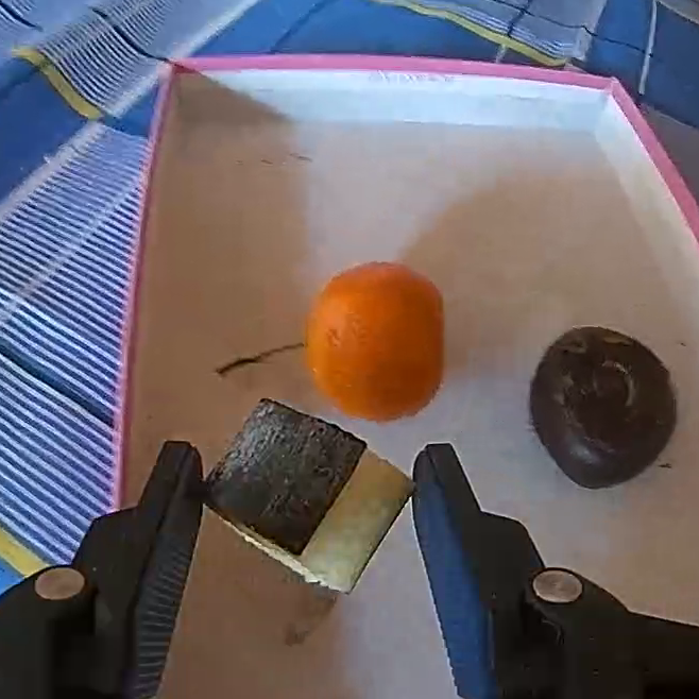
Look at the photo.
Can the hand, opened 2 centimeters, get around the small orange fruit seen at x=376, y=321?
no
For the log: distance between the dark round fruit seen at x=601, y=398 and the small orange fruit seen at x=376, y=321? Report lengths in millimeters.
My estimate is 67 millimeters.
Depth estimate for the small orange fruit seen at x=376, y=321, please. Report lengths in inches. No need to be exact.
The camera is 6 inches from the small orange fruit seen at x=376, y=321.
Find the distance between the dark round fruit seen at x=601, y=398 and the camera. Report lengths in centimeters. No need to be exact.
16 centimeters from the camera.
